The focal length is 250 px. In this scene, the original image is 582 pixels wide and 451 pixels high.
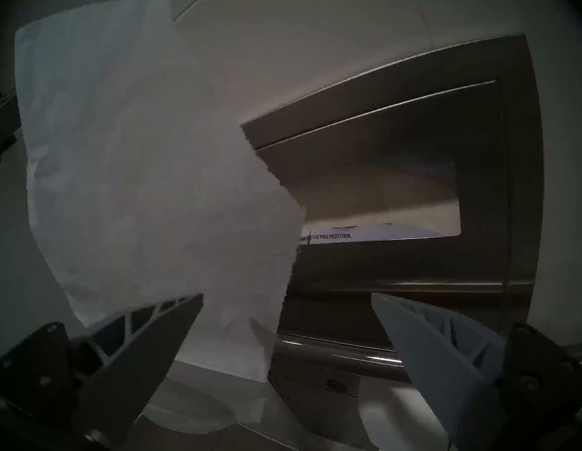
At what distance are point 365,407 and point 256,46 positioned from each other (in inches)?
16.55

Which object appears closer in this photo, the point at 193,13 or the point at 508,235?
the point at 508,235

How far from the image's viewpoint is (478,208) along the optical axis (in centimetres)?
17.1

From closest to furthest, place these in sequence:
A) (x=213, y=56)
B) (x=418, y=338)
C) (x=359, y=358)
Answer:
1. (x=418, y=338)
2. (x=213, y=56)
3. (x=359, y=358)

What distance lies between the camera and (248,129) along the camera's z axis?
8.87 inches

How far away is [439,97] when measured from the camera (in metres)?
0.147

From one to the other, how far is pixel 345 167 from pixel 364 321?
0.628ft

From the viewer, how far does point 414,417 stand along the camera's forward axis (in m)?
0.262

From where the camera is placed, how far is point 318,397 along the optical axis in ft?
1.493

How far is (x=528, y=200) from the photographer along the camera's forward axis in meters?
0.149

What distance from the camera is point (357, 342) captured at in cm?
24.3

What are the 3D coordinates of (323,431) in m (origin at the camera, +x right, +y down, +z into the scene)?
(0.087, 0.535, 0.569)

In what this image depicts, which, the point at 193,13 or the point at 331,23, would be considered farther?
the point at 193,13

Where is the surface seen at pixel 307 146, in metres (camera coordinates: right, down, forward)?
(0.014, -0.067, 0.208)

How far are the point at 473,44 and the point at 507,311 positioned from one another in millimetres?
229

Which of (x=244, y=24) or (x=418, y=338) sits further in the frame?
(x=244, y=24)

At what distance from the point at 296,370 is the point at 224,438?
36.38 inches

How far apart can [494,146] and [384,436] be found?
1.269 ft

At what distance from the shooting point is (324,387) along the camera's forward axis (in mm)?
421

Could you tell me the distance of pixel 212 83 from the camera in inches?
8.73

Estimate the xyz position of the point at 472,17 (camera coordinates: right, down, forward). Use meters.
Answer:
(0.112, -0.128, 0.117)

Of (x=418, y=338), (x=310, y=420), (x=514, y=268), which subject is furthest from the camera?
(x=310, y=420)

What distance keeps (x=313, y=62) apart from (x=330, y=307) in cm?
27.8
